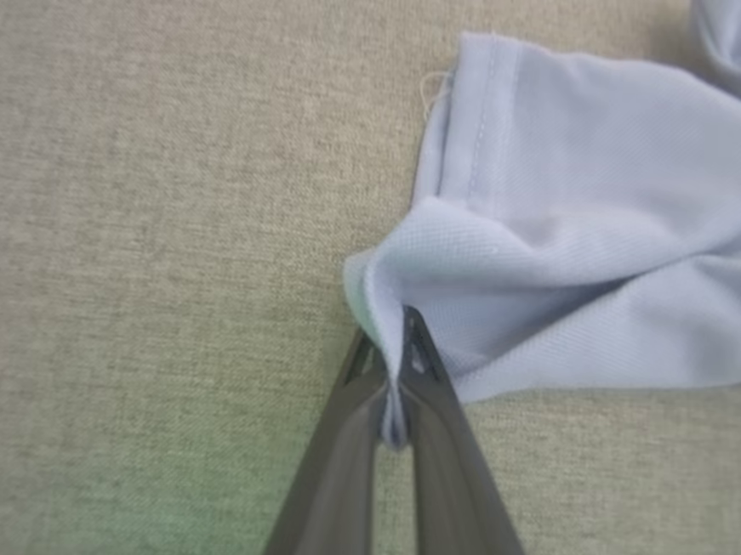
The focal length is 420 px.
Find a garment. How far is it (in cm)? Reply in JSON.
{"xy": [655, 236], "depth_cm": 10.2}
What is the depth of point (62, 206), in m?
0.104
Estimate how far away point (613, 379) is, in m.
0.104
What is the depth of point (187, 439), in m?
0.098
